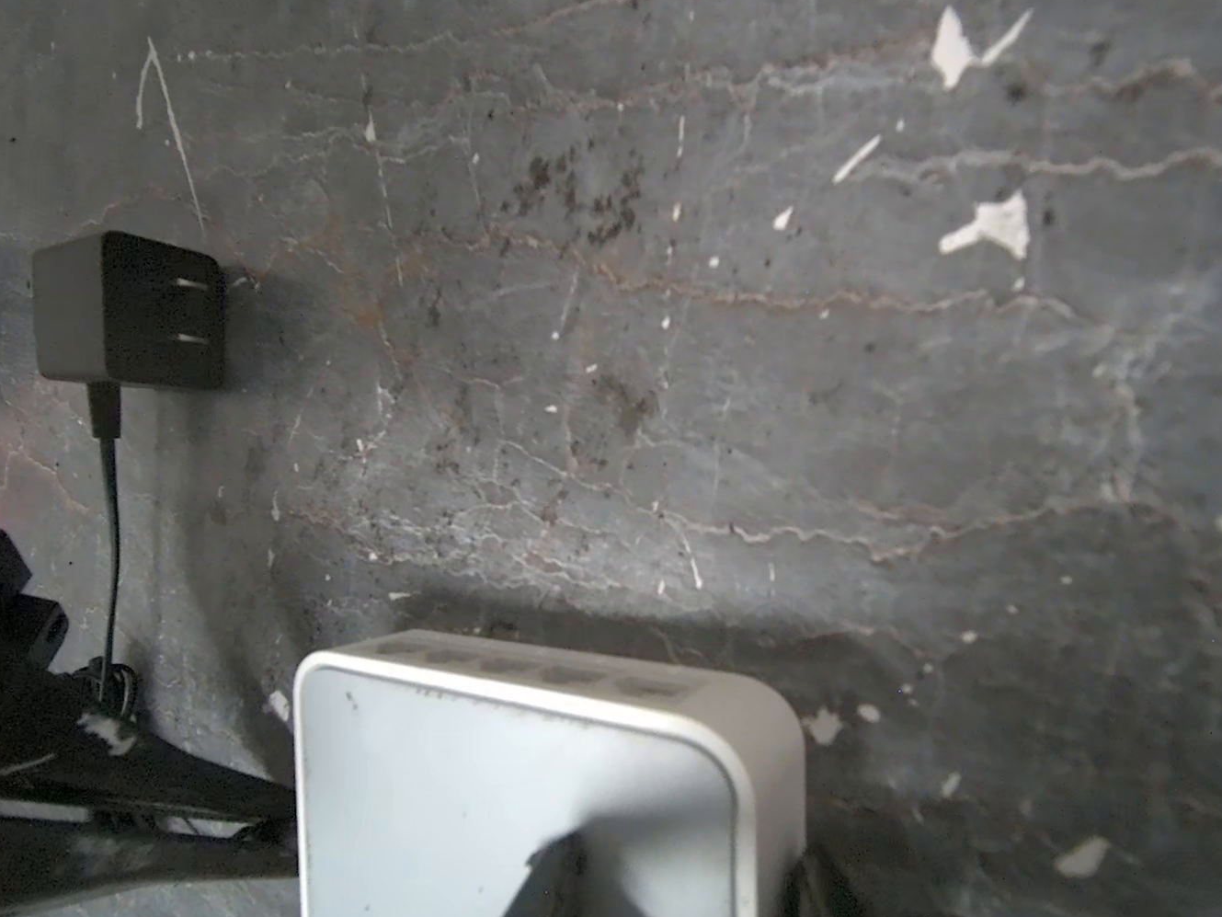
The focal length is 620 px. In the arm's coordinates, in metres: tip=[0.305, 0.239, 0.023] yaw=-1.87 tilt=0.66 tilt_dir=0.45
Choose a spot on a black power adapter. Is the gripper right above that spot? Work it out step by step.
Black power adapter: pixel (131, 307)
Spot straight below the gripper: (684, 872)
Error right in the picture ≈ -0.154 m
Error up in the picture ≈ 0.102 m
Picture right, in the arm's axes = (cos(yaw), sin(yaw)) = (cos(-1.87), sin(-1.87)) = (-0.295, -0.956)
Picture up, in the arm's axes = (-sin(yaw), cos(yaw)) = (0.956, -0.295)
Move = error right * picture right + error up * picture up = -0.154 * (-0.295, -0.956) + 0.102 * (0.956, -0.295) = (0.143, 0.117) m
New position = tip + move = (0.305, 0.239) + (0.143, 0.117) = (0.448, 0.356) m
Length of the move = sqrt(0.143^2 + 0.117^2) = 0.185 m
Lined up (within 0.02 m)? 0.185 >= 0.02, so no
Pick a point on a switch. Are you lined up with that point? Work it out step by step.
Switch: pixel (512, 804)
Spot straight below the gripper: (684, 872)
Error right in the picture ≈ -0.027 m
Error up in the picture ≈ 0.009 m
Picture right, in the arm's axes = (cos(yaw), sin(yaw)) = (cos(-1.87), sin(-1.87)) = (-0.295, -0.956)
Picture up, in the arm's axes = (-sin(yaw), cos(yaw)) = (0.956, -0.295)
Move = error right * picture right + error up * picture up = -0.027 * (-0.295, -0.956) + 0.009 * (0.956, -0.295) = (0.017, 0.023) m
New position = tip + move = (0.305, 0.239) + (0.017, 0.023) = (0.322, 0.262) m
Length of the move = sqrt(0.017^2 + 0.023^2) = 0.029 m
Lined up (within 0.02 m)? 0.029 >= 0.02, so no
